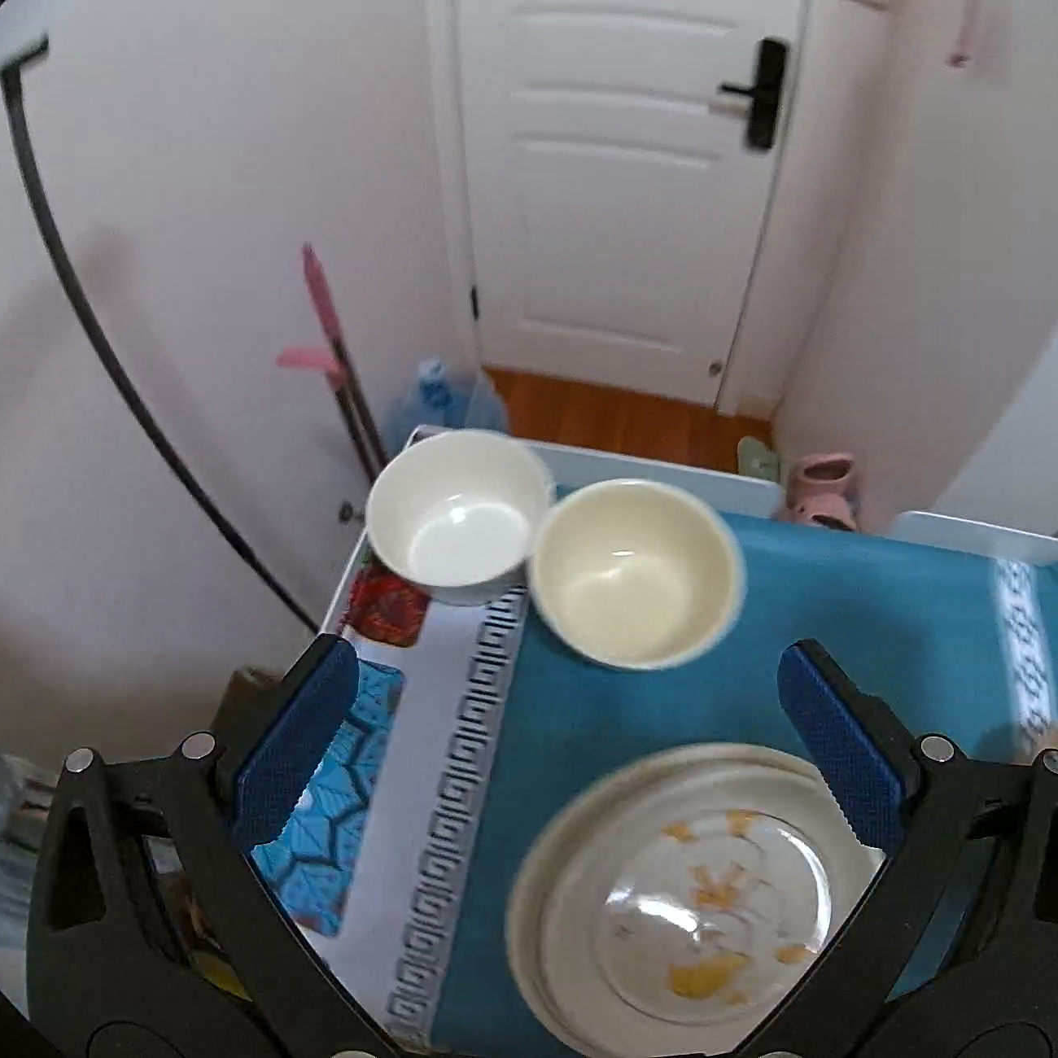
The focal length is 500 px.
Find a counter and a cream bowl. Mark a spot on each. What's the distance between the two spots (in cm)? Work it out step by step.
Counter: pixel (636, 709), depth ≈ 24.6 cm
Cream bowl: pixel (636, 570), depth ≈ 27.3 cm
Offset across the image ≈ 7.1 cm
Depth offset = 27.3 - 24.6 = 2.7 cm
Total distance = √(offset across the image² + depth offset²) = √(7.1² + 2.7²) = 7.6 cm
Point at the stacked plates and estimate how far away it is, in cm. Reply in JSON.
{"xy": [701, 904], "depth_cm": 17.6}
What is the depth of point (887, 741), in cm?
6.6
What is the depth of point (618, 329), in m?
1.048
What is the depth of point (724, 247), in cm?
83.5
